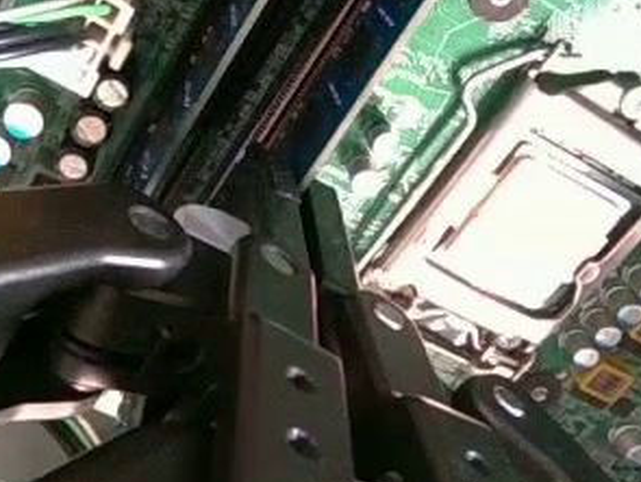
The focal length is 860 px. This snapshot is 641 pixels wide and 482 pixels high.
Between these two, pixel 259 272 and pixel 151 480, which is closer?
pixel 151 480

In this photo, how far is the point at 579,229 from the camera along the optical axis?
0.196 m

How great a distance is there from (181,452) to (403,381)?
0.125 ft

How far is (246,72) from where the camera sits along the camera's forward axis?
0.165 meters

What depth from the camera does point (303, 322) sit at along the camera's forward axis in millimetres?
116

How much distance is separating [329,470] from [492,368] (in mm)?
136

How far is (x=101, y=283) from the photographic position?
106mm

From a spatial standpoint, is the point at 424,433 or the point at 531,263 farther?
the point at 531,263

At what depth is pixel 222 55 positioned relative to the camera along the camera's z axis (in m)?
0.148

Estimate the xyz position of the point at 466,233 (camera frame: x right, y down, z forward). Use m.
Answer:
(0.031, -0.002, 0.193)

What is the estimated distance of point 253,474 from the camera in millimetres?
79

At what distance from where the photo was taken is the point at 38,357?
0.108 m

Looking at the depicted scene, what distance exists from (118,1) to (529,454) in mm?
94

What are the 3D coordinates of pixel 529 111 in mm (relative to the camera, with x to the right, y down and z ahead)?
(42, -26, 181)

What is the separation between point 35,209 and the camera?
10.5 centimetres

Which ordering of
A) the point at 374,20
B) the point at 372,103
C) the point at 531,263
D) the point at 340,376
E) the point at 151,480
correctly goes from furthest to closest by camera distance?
the point at 531,263
the point at 372,103
the point at 374,20
the point at 340,376
the point at 151,480

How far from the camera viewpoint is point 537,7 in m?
0.173

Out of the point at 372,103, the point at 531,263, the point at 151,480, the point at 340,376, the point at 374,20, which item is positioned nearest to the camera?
the point at 151,480

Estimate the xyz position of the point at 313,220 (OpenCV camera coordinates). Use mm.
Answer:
(-1, -4, 152)

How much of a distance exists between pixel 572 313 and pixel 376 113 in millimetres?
70

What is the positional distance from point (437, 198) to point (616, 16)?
0.049 metres

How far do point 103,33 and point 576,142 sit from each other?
100mm

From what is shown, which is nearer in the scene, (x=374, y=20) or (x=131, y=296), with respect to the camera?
(x=131, y=296)
